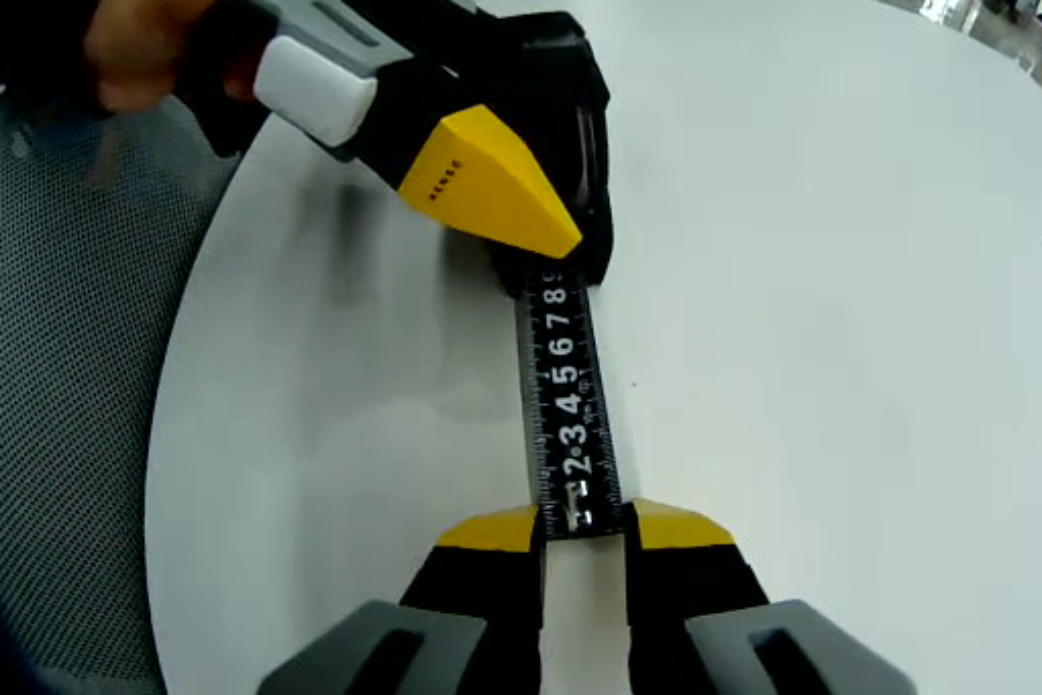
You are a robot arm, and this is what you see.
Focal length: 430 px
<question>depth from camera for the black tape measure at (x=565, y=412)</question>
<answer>12.3 cm</answer>
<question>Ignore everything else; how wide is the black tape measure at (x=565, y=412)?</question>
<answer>2.4 cm</answer>
